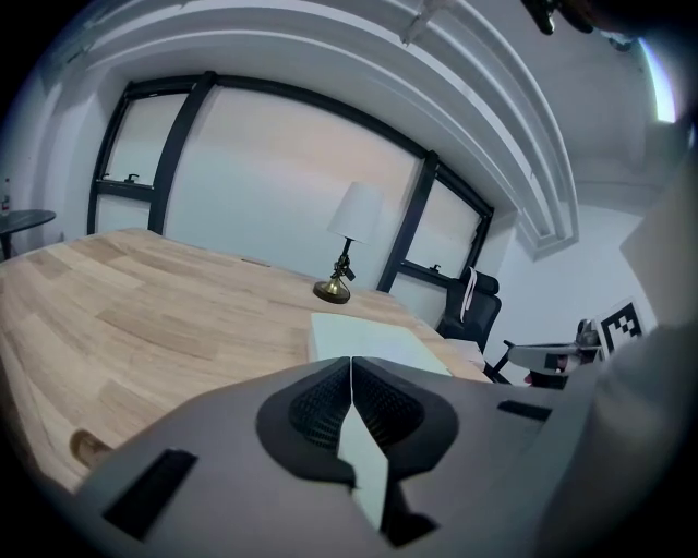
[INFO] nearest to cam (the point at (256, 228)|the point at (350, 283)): The point at (256, 228).
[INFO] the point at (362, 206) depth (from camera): 43.4 centimetres.
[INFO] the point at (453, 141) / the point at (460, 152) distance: 11.0 centimetres.
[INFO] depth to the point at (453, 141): 73.2 centimetres.
